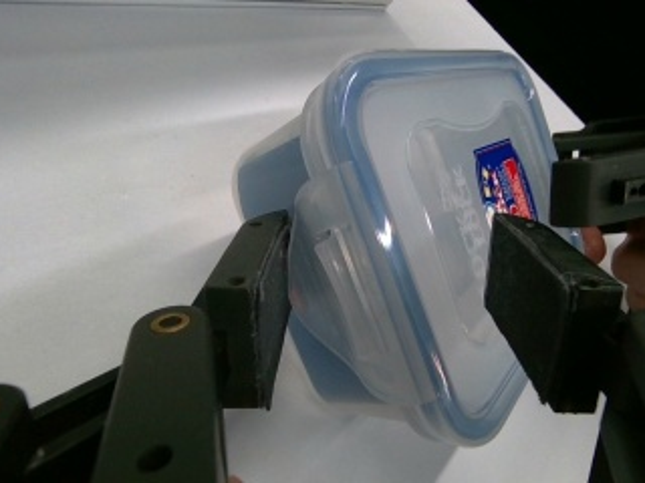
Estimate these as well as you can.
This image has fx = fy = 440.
Prompt: Where along the depth axis is the container at (404, 202), counting from the camera? I need it in cm.
Response: approximately 9.9 centimetres

Prompt: Where along the depth axis is the spot at pixel (277, 419), counting from the camera? I need it in cm.
Response: approximately 12.3 centimetres

Prompt: Where along the depth axis is the spot at pixel (162, 202), counting from the camera? I need it in cm.
Response: approximately 14.1 centimetres

Prompt: Where along the depth axis is the spot at pixel (619, 320), counting from the camera? I need it in cm.
Response: approximately 6.6 centimetres

Prompt: Where along the depth axis is the spot at pixel (261, 53), counting from the camera? I need it in cm.
Response: approximately 21.1 centimetres

